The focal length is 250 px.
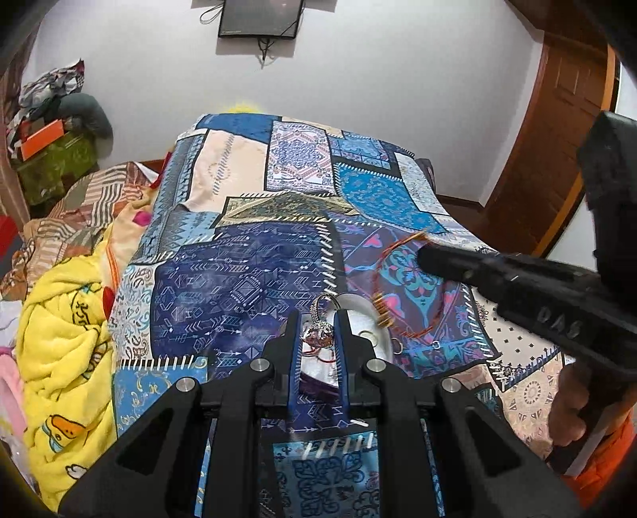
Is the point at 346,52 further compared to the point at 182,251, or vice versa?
the point at 346,52

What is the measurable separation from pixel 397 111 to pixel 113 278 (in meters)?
1.594

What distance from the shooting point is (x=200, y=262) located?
0.241m

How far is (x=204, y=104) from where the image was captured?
104.6cm

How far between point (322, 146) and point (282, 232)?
456mm

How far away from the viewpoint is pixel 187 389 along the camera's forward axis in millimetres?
60

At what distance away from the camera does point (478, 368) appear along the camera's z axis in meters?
0.220

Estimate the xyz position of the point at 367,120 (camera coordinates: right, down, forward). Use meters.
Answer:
(0.289, -0.832, 1.308)

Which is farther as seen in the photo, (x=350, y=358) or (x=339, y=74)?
(x=339, y=74)

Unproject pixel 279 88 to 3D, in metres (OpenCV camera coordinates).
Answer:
(-0.221, -0.914, 1.088)

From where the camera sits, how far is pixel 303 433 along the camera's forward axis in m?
0.147

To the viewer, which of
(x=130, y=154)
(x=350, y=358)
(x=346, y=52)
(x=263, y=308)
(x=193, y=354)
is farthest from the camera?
(x=130, y=154)

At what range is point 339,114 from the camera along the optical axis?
1.260 meters

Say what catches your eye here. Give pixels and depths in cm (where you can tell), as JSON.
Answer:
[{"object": "yellow blanket", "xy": [64, 343]}, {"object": "silver jewelled ring", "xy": [321, 330]}, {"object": "bracelet", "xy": [388, 287]}, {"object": "white oval tray", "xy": [368, 319], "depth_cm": 21.7}, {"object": "wooden door", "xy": [557, 132]}, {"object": "blue patchwork bedspread", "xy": [255, 255], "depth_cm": 26.2}]

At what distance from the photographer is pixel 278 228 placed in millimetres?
293

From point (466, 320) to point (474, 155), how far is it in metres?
1.902

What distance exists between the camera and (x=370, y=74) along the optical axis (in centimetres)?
109.3

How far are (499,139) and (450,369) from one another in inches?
85.32
